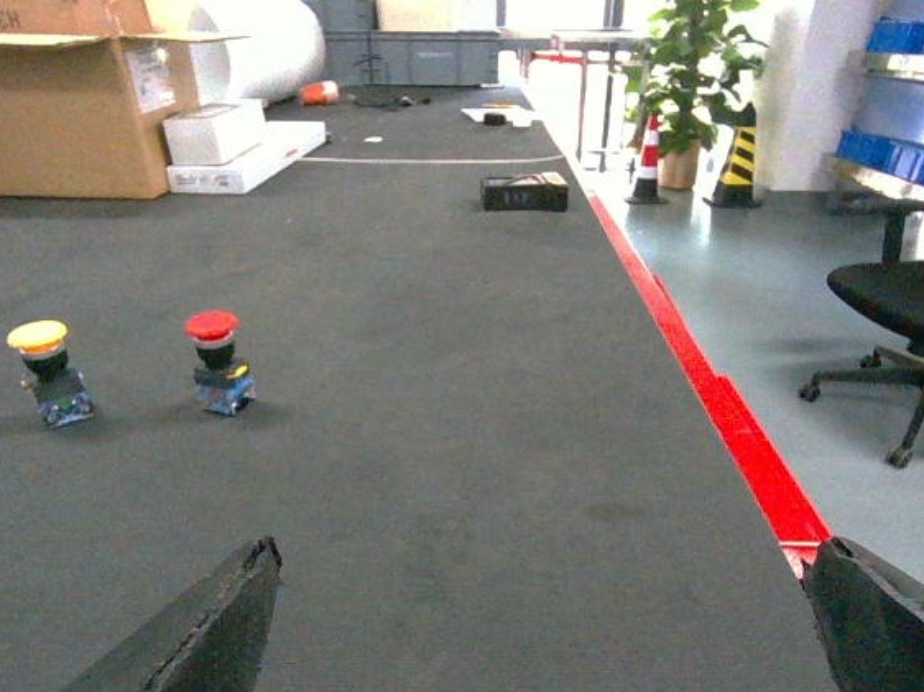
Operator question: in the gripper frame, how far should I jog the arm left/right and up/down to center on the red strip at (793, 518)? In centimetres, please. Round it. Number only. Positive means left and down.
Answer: [-20, 22]
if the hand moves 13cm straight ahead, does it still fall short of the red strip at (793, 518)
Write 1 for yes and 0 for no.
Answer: 1
